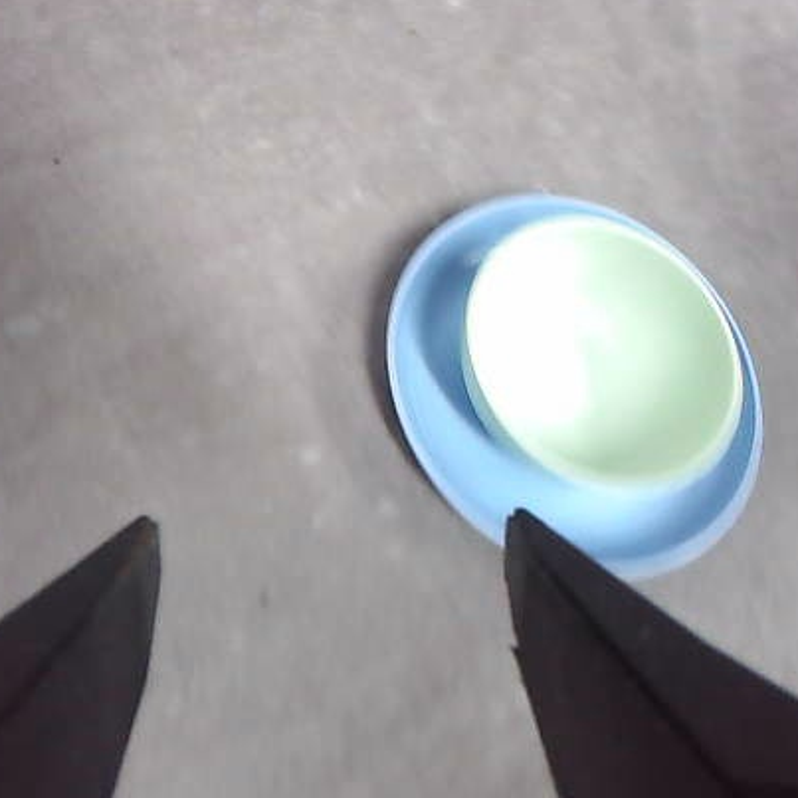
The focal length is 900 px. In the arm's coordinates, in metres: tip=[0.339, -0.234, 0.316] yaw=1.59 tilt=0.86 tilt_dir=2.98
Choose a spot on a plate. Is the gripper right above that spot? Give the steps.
Plate: pixel (432, 410)
Where the gripper would land: (206, 712)
Gap right in the picture: about 0.104 m
Gap up in the picture: about 0.137 m
Picture right, in the arm's axes = (cos(yaw), sin(yaw)) = (cos(1.59), sin(1.59)) = (-0.019, 1.000)
Picture up, in the arm's axes = (-sin(yaw), cos(yaw)) = (-1.000, -0.019)
Move = gap right * picture right + gap up * picture up = 0.104 * (-0.019, 1.000) + 0.137 * (-1.000, -0.019) = (-0.139, 0.101) m
Goal = tip + move = (0.339, -0.234) + (-0.139, 0.101) = (0.200, -0.133) m
Length of the move = sqrt((-0.139)^2 + 0.101^2) = 0.172 m
Lined up (within 0.02 m)? 0.172 >= 0.02, so no
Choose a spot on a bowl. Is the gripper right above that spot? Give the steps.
Bowl: pixel (597, 353)
Where the gripper would land: (206, 712)
Gap right in the picture: about 0.198 m
Gap up in the picture: about 0.178 m
Picture right, in the arm's axes = (cos(yaw), sin(yaw)) = (cos(1.59), sin(1.59)) = (-0.019, 1.000)
Picture up, in the arm's axes = (-sin(yaw), cos(yaw)) = (-1.000, -0.019)
Move = gap right * picture right + gap up * picture up = 0.198 * (-0.019, 1.000) + 0.178 * (-1.000, -0.019) = (-0.182, 0.195) m
Goal = tip + move = (0.339, -0.234) + (-0.182, 0.195) = (0.157, -0.039) m
Length of the move = sqrt((-0.182)^2 + 0.195^2) = 0.267 m
Lined up (within 0.02 m)? 0.267 >= 0.02, so no
